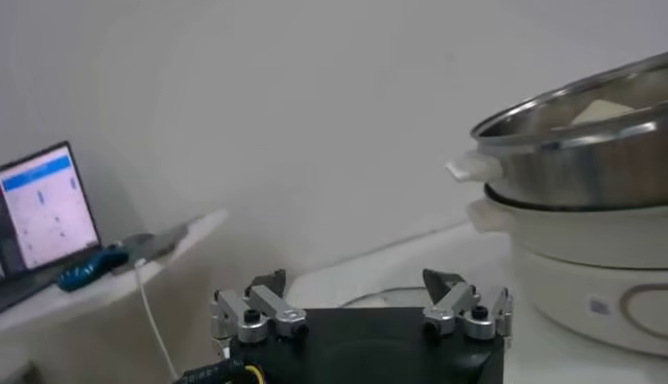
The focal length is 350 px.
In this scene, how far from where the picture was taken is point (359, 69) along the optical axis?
677mm

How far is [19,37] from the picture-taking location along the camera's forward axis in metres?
0.769

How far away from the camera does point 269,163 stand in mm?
751

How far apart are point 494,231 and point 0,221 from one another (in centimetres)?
98.6

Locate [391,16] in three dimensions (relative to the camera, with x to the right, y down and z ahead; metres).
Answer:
(0.109, -0.341, 0.645)

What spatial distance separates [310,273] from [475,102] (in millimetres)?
494

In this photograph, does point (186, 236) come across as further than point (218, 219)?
No

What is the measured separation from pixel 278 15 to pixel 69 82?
0.513 m

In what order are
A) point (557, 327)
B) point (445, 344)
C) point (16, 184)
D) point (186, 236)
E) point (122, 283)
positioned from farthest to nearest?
point (16, 184)
point (186, 236)
point (122, 283)
point (557, 327)
point (445, 344)

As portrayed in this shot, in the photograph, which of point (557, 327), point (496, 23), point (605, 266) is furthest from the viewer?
point (496, 23)

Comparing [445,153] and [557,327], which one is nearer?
[557,327]

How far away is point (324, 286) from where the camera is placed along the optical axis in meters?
0.690

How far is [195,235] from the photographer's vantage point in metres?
0.550

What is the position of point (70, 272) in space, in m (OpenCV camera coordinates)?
(-0.353, 0.101, 0.456)

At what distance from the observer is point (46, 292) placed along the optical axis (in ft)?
1.733

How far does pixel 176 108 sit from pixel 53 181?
1.021ft

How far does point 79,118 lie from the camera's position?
795 mm

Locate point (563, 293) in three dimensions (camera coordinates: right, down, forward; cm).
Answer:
(22.0, 9.2, 32.8)

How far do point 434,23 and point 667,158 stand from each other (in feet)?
1.654

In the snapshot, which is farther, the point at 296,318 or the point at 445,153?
the point at 445,153

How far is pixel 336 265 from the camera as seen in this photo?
76.3cm

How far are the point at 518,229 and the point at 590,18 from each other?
0.505 metres

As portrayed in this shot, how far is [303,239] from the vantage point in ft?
2.571
